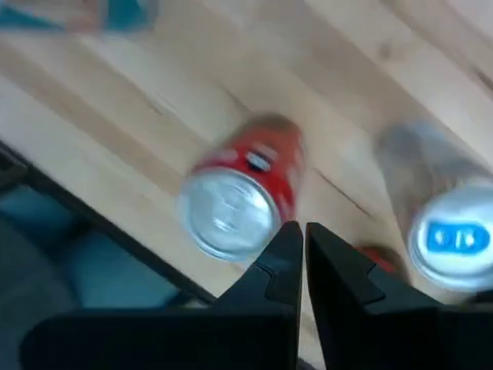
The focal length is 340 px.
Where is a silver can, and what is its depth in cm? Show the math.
Location: (467, 226)
Edge pixels: (410, 255), (482, 167)
Span in the image = sqrt((482 - 410)^2 + (255 - 167)^2) = 114 px
True span: about 5.2 cm
Distance from the camera = focal length * true span / span in the image = 340 * 5.2 / 114 = 15.5 cm
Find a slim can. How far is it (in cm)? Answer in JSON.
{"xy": [241, 185], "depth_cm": 17.1}
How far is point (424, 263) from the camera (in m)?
0.15
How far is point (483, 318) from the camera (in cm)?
3.4
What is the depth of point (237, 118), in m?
0.28
